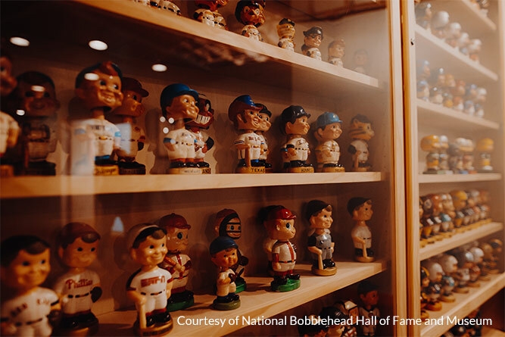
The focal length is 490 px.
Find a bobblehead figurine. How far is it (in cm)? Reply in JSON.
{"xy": [97, 126], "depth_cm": 82.4}
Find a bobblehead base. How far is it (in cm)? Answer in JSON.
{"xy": [184, 170], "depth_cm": 89.8}
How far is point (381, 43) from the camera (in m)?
1.181
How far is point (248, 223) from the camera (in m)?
1.113
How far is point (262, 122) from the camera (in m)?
1.044
